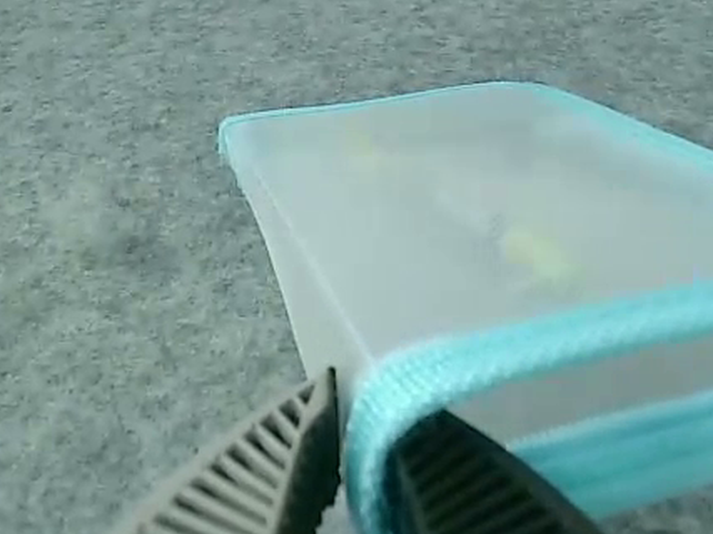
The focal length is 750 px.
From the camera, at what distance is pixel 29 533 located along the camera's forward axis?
0.686 feet

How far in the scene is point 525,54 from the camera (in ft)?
1.04

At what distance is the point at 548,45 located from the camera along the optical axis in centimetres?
31.9

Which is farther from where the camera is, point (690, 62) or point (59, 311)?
point (690, 62)

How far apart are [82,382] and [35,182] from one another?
0.318ft

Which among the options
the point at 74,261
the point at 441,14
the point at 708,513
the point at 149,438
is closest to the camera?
the point at 708,513

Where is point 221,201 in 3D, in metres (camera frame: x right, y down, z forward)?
(-0.049, -0.024, 0.282)

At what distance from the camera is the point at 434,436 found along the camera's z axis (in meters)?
0.11

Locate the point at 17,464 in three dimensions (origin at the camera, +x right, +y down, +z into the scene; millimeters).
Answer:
(-95, 56, 222)

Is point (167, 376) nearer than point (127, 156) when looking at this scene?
Yes

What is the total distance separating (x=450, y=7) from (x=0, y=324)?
0.745 feet

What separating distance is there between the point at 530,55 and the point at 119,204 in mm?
177

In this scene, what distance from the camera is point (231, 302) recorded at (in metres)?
0.25

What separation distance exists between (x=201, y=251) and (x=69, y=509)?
3.65 inches

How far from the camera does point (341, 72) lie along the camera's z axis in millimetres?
322

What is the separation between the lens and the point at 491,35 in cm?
32.8

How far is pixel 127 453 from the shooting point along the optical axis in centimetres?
22.1

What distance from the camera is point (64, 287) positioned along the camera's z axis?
263 mm

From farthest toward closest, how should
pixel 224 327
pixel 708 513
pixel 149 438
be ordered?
pixel 224 327 > pixel 149 438 > pixel 708 513

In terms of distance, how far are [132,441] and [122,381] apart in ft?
0.07

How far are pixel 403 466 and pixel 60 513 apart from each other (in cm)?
14.2

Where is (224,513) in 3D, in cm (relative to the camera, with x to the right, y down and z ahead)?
(-1.6, 3.0, 9.5)

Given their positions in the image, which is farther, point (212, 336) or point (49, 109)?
point (49, 109)
